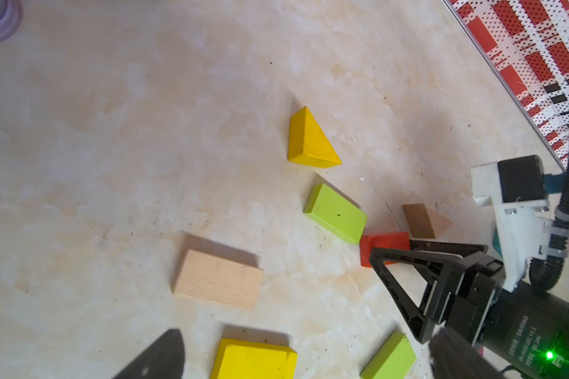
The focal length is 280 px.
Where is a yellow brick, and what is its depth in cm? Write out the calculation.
Position in the image: (254, 368)
Opposite edges: (213, 364), (293, 375)
Apparent size = sqrt((293 - 213)^2 + (375 - 364)^2) = 81 px
Actual size: about 6.3 cm
Distance from the camera = focal length * actual size / apparent size = 280 * 6.3 / 81 = 21.8 cm
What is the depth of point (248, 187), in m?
0.235
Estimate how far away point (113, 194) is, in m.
0.187
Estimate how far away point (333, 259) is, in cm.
27.0
